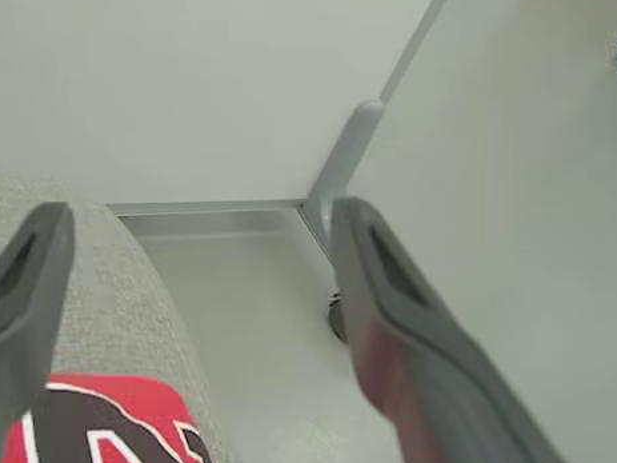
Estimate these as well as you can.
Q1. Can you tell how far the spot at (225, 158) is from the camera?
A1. The spot at (225, 158) sits about 76.2 centimetres away.

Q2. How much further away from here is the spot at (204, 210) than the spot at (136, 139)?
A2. The spot at (204, 210) is 14.0 centimetres farther back.

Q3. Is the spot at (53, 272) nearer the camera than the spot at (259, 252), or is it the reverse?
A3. That's the spot at (53, 272).

